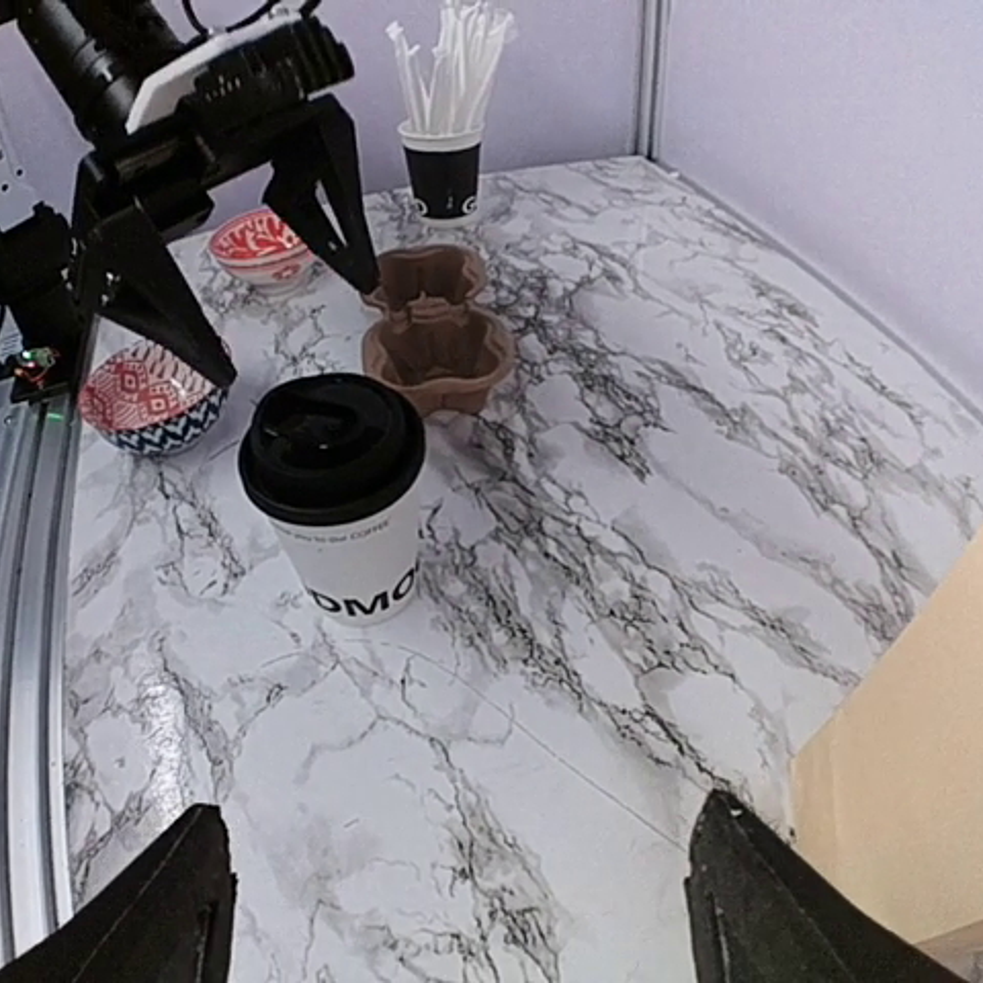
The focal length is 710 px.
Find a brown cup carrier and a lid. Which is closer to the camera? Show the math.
Brown cup carrier: at (437, 347), depth ≈ 53.3 cm
Lid: at (332, 451), depth ≈ 30.5 cm
Depths: 30.5 < 53.3
Answer: lid
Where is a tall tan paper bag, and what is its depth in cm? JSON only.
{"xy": [959, 793], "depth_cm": 16.0}
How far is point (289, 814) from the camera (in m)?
0.309
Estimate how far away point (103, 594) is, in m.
0.405
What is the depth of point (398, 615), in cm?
38.9
